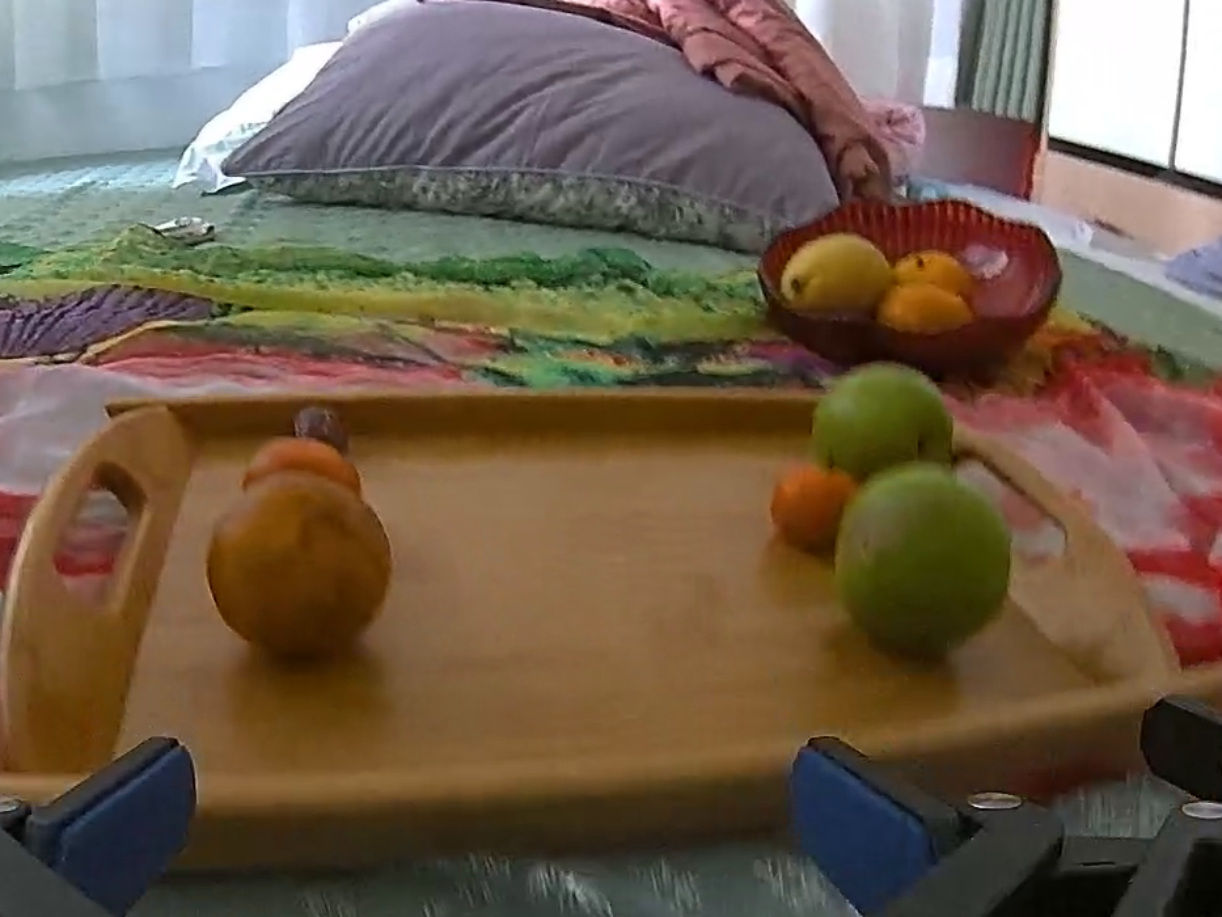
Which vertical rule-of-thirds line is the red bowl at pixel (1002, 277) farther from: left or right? Left.
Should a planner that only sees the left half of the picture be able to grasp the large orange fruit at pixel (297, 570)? Yes.
